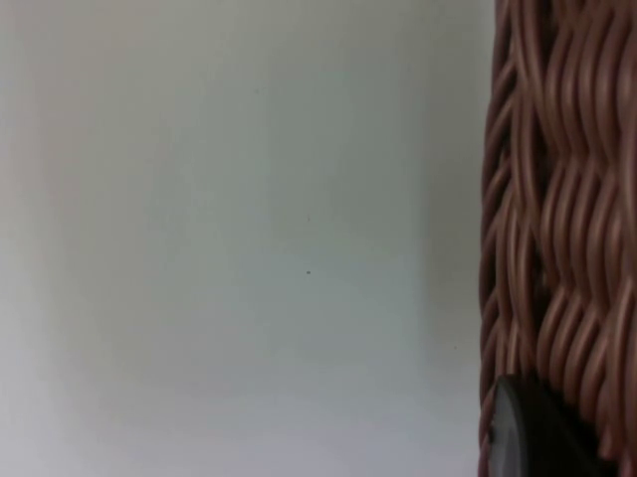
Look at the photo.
- Which is farther out, pixel (x=395, y=400) or pixel (x=28, y=211)?
= pixel (x=395, y=400)
- How far away does pixel (x=260, y=110) sit from the point where this was shot in mm?
= 279
- Distance, pixel (x=104, y=110) to pixel (x=395, y=400) in mm?
= 200
- I want to know how far pixel (x=193, y=298) is from the camera. [mm]
= 276
